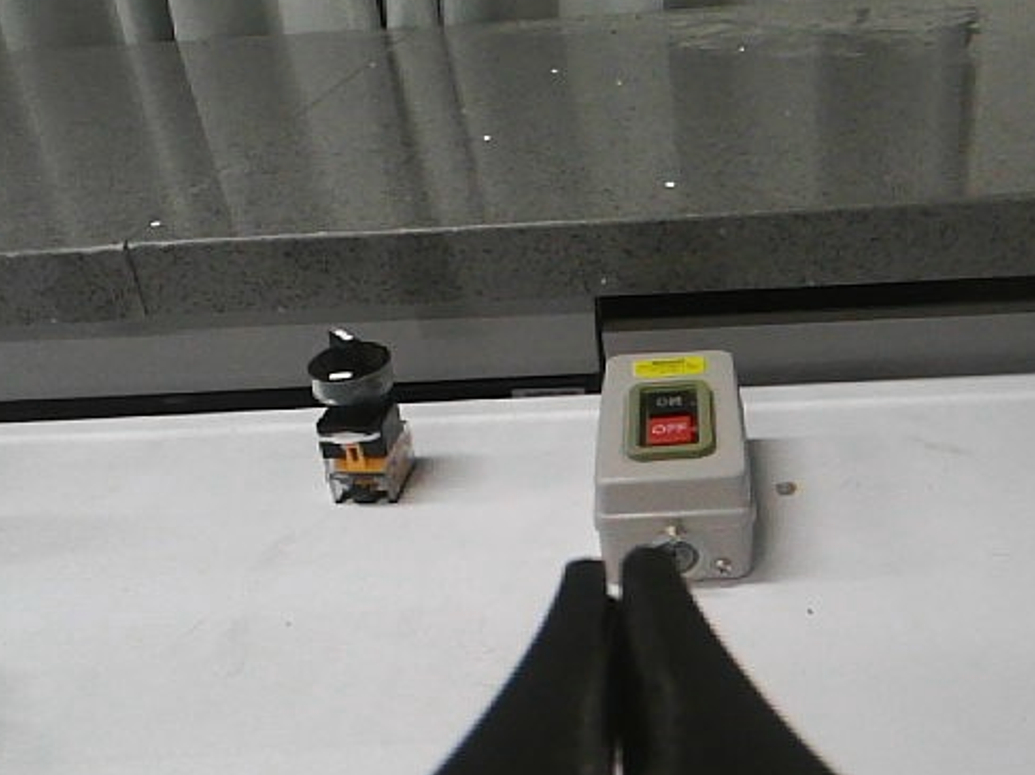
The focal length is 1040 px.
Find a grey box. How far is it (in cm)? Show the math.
Location: (676, 466)
Edges: (595, 467), (750, 465)
Apparent size = √((750 − 595)² + (467 − 465)²) = 155 px
Real size ≈ 5.7 cm
Depth = focal length × real size ÷ apparent size = 1040 × 5.7 ÷ 155 = 38.2 cm
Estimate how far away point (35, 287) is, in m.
0.517
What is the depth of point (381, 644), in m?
0.382
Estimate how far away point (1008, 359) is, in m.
0.522
